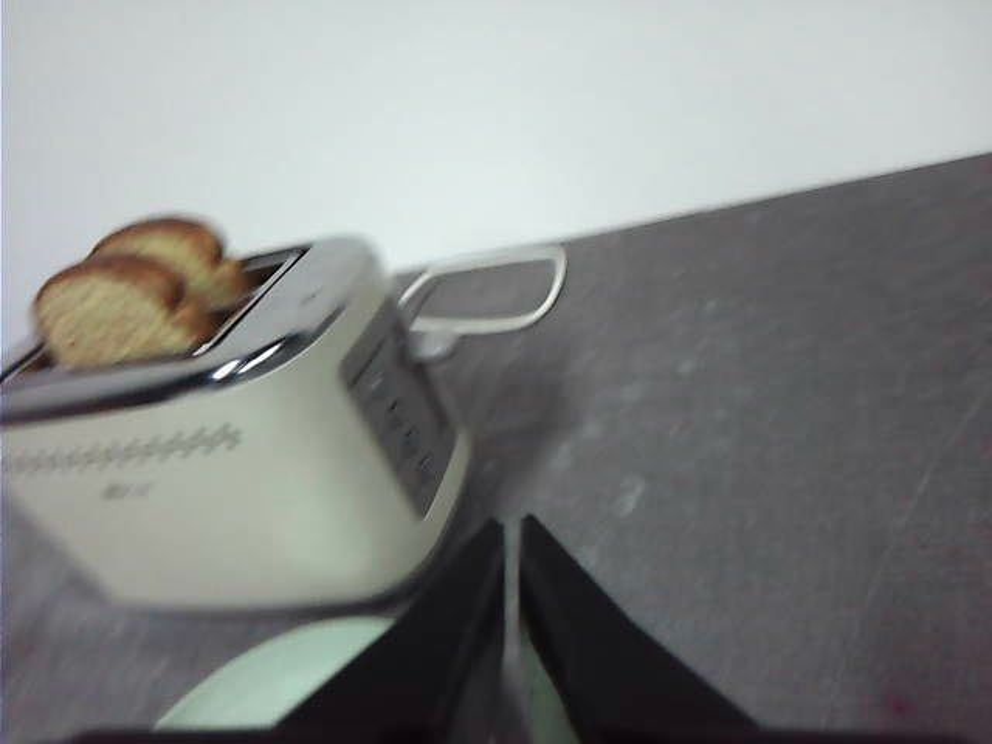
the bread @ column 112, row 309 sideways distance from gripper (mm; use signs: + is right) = -196
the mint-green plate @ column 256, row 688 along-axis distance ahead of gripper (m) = 0.178
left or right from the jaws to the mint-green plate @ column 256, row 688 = left
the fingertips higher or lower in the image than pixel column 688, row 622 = higher
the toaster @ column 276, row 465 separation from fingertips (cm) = 24.3
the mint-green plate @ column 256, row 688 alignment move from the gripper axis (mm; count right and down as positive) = -132, 217
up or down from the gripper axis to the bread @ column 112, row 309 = down
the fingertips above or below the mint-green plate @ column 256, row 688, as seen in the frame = above
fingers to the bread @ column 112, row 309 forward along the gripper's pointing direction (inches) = 9.1
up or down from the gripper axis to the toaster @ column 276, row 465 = down
